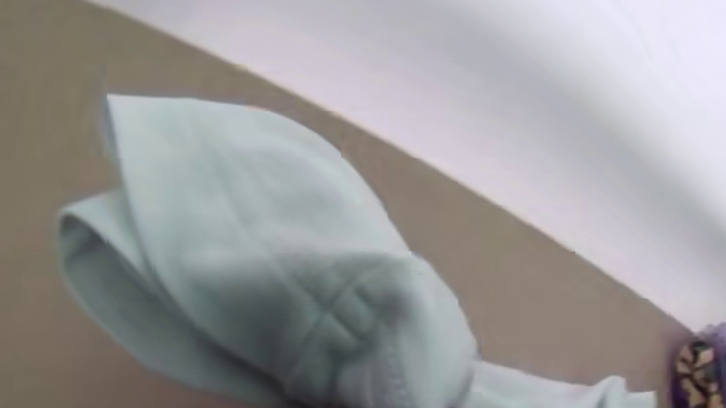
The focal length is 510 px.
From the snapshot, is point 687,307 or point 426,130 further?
point 687,307

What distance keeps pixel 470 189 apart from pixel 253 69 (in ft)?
0.76

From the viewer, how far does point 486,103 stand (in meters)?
0.46

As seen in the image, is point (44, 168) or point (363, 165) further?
point (363, 165)

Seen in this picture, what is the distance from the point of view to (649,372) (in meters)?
0.56

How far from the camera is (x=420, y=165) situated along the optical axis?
1.488ft

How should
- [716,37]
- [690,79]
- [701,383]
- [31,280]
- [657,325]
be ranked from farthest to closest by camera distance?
[657,325] → [701,383] → [690,79] → [716,37] → [31,280]

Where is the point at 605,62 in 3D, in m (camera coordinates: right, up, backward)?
(0.207, 0.131, -0.395)

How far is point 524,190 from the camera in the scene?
21.72 inches

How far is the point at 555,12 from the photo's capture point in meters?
0.36

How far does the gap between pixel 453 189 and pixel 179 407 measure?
1.013 ft

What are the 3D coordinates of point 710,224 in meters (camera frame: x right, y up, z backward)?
(0.475, -0.011, -0.576)

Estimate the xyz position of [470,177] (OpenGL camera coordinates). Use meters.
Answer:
(0.110, 0.028, -0.513)

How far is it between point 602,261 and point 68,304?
590 millimetres

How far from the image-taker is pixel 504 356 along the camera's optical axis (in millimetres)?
418

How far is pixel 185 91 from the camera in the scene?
0.35 meters

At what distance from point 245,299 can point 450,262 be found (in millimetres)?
355

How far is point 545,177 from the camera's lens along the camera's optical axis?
54.1cm

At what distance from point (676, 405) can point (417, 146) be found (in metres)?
0.51

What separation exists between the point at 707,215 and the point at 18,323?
0.73m

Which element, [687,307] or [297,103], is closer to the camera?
[297,103]

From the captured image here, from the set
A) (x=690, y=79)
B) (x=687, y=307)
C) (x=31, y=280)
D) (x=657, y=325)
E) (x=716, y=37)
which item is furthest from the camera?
(x=687, y=307)

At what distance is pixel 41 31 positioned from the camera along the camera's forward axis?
299 millimetres
